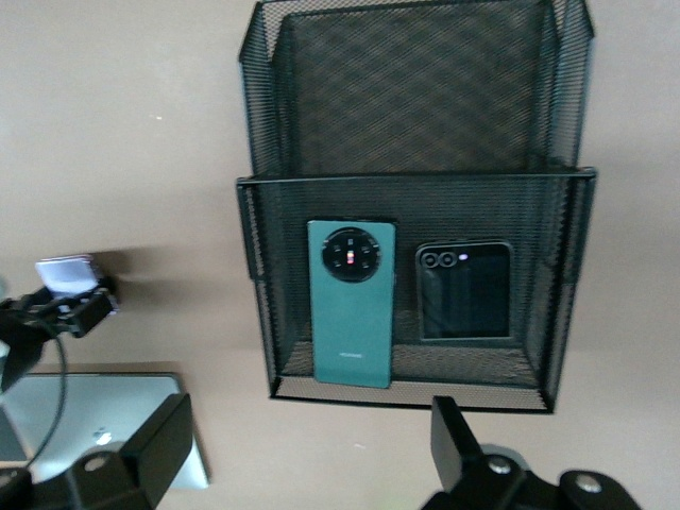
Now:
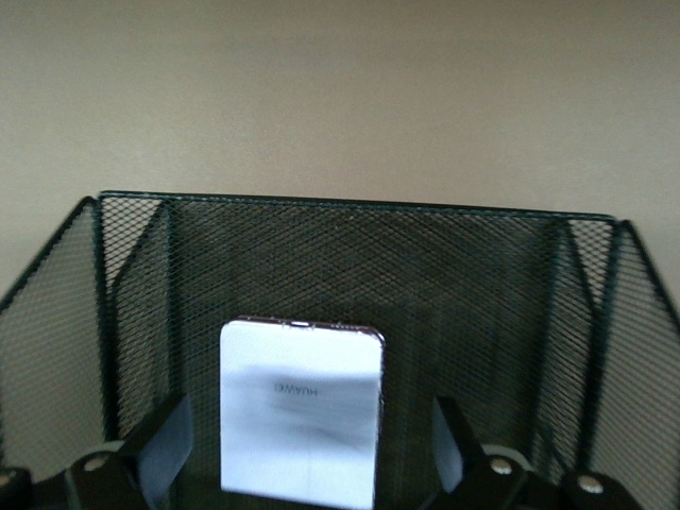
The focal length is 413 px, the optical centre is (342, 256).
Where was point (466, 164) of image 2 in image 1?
out of view
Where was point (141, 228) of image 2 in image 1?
[276, 34]
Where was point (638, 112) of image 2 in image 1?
out of view
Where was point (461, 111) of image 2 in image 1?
out of view
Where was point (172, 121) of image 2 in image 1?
out of view
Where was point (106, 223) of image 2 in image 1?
[265, 22]
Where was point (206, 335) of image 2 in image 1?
[315, 112]
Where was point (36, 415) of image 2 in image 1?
[256, 118]
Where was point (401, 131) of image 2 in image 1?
out of view
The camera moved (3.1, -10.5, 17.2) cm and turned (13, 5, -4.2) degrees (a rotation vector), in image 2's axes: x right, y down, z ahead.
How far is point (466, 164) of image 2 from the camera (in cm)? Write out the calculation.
Same point in image 1: out of view, so can't triangulate
Depth by eye ≈ 24.5 cm
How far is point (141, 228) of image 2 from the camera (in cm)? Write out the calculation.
Same point in image 1: (276, 34)
Lens distortion: small
Corrected for the turn = (276, 34) rotated by (-13, -5, 4.2) degrees = (258, 136)
Shift in x = 258 − 141 = 117 px
Pixels from centre = 258 − 342 = -84 px
Depth = (focal length × move right − pixels from centre × move ahead) / shift = (413 × 3.1 − (-84) × 17.2) / 117 = (1280.3 − (-1444.8)) / 117 = 2725.1 / 117 = 23.3 cm
